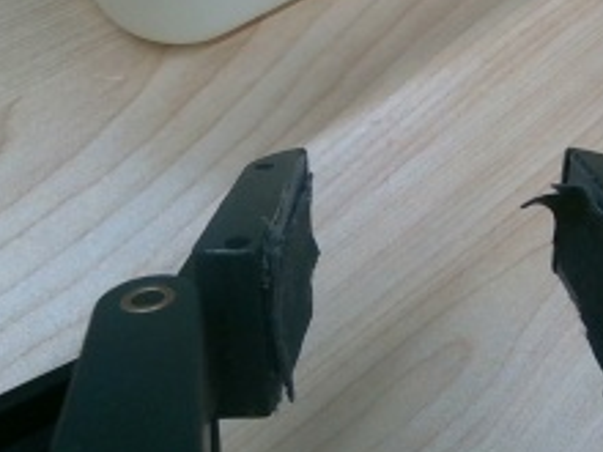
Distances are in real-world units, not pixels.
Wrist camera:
Q1. Measure pixel column 327, row 228 to pixel column 398, row 97, straight line.
A1. 4.9 cm

Q2. In this image, which is closer: pixel column 297, row 20 or pixel column 174, row 239?
A2. Pixel column 174, row 239

Q3. Distance of pixel column 502, row 319 relative to pixel column 174, row 239?
A3. 8.8 cm

Q4. How far back from the lens is pixel column 327, row 228?
A4. 16.1 cm

Q5. delta depth pixel column 442, row 17 vs pixel column 502, row 319?
A5. 4.1 cm

